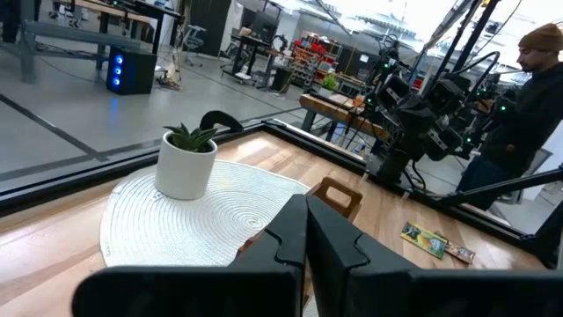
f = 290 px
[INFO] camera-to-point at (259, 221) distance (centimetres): 37.8
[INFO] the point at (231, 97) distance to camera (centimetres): 381.7
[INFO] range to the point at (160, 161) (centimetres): 38.5
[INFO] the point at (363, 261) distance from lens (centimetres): 6.0
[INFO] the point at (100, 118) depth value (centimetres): 225.9
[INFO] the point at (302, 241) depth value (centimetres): 6.9
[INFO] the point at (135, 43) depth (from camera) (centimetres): 328.4
